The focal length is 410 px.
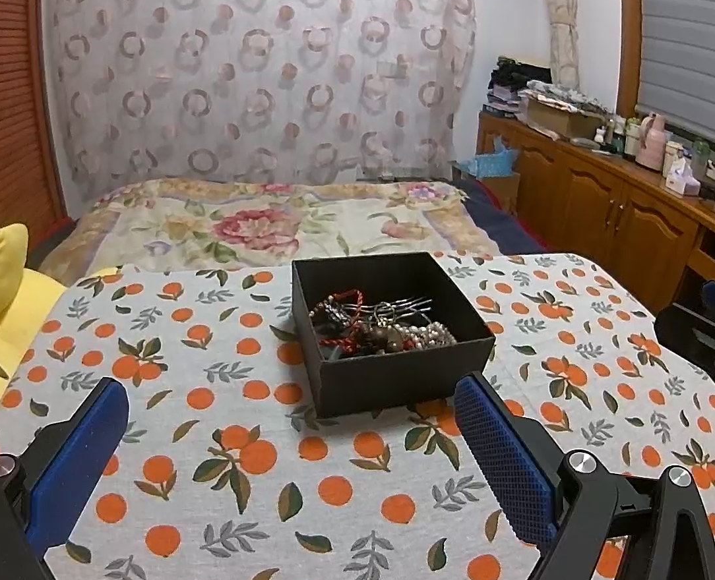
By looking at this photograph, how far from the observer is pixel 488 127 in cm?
214.4

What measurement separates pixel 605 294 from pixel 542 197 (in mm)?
1513

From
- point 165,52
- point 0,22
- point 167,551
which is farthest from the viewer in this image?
point 165,52

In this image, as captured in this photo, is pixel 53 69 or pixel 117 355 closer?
pixel 117 355

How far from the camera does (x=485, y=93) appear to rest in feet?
7.046

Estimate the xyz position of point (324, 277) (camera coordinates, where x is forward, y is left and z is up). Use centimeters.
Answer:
(35.5, 2.9, 1.1)

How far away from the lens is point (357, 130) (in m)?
2.096

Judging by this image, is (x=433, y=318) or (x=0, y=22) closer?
(x=433, y=318)

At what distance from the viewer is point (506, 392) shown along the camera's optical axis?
312 mm

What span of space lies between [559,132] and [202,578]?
199.2 cm

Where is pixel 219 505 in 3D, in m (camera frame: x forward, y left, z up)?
(0.209, 0.077, -0.131)

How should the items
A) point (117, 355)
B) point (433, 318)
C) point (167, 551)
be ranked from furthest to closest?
point (433, 318), point (117, 355), point (167, 551)

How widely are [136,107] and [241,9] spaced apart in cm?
75.2

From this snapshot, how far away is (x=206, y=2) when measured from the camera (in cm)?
153.2

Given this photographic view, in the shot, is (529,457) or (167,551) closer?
(529,457)

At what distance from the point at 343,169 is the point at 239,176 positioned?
58.3 centimetres

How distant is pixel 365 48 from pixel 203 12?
86.2 centimetres

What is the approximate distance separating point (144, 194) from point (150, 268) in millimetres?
476

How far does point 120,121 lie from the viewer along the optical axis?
5.643ft

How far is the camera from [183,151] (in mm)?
1909

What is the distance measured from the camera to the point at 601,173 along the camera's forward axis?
4.623 feet

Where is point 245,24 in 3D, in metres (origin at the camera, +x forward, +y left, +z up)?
(1.649, 0.515, 1.327)

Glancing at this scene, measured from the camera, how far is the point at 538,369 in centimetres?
33.5
